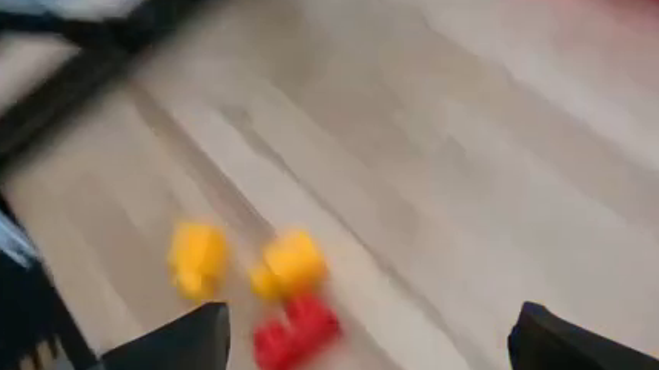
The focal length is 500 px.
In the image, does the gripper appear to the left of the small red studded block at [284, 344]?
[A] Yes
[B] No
[B] No
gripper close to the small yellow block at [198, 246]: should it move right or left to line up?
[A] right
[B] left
[B] left
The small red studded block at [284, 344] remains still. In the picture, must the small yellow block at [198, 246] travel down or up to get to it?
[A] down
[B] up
[A] down
